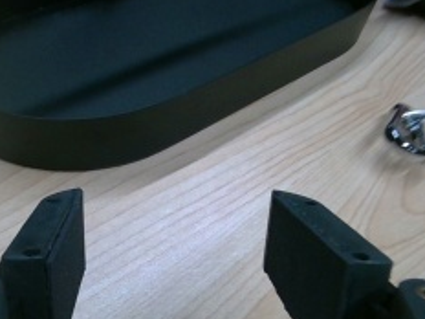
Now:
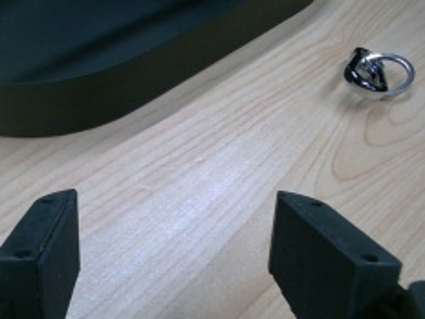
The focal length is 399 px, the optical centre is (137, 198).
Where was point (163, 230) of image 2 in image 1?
[185, 287]
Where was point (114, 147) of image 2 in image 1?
[138, 189]
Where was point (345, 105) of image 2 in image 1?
[382, 164]
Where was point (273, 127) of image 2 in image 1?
[306, 182]
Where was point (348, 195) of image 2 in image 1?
hidden
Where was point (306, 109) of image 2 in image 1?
[341, 164]
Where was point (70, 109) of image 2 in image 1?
[97, 146]
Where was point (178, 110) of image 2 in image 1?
[207, 155]
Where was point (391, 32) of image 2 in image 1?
out of view
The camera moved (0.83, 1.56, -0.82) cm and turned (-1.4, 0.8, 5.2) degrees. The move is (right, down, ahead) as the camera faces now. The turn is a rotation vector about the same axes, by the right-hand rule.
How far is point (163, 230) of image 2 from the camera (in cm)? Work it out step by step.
Match in image 1: (185, 287)
Lens distortion: small
Without the rotation = (185, 287) rotated by (1.4, -0.8, -5.2) degrees = (187, 272)
Shift in y = 272 - 230 = 42 px
Pixels from centre = 272 - 198 = 74 px
Depth = (focal length · move down - pixels from centre · move ahead) / shift = (399 · 1.56 - 74 · (-0.82)) / 42 = (622.44 - (-60.68)) / 42 = 683.12 / 42 = 16.3 cm
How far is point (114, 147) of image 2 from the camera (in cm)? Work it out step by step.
Match in image 1: (138, 189)
Lens distortion: small
Without the rotation = (138, 189) rotated by (1.4, -0.8, -5.2) degrees = (131, 179)
Shift in y = 179 - 147 = 32 px
Pixels from centre = 179 - 198 = -19 px
Depth = (focal length · move down - pixels from centre · move ahead) / shift = (399 · 1.56 - (-19) · (-0.82)) / 32 = (622.44 - 15.58) / 32 = 606.86 / 32 = 19.0 cm
